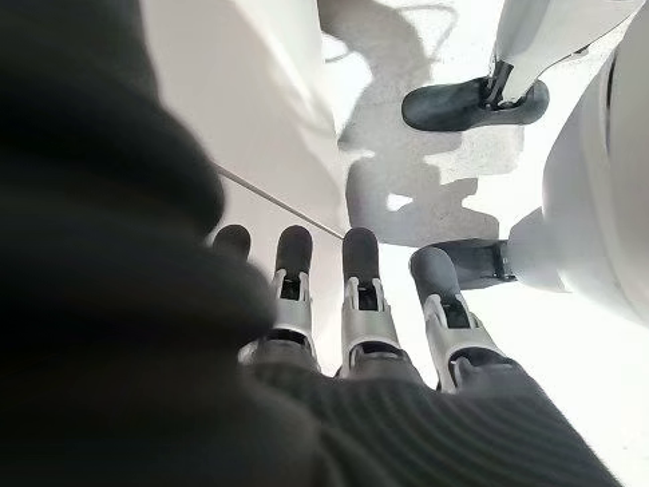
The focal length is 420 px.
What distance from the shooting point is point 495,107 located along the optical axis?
0.560 meters

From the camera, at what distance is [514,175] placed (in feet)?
1.835

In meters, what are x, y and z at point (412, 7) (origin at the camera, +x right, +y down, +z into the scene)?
(0.129, -0.351, 0.617)

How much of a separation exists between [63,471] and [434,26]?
68.2 cm

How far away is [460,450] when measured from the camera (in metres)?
0.060

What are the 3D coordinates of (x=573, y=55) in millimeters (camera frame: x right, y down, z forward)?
(332, -255, 587)

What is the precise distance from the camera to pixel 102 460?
1.80 inches

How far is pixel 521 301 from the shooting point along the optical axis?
54.3 cm

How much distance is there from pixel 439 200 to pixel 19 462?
556mm

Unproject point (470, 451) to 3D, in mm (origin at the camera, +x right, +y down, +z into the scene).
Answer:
(19, 27, 60)

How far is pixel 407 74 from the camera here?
1.962ft

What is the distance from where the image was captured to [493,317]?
55.0 cm

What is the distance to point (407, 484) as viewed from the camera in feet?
0.184

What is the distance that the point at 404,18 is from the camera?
61.4cm

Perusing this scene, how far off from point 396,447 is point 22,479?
43mm
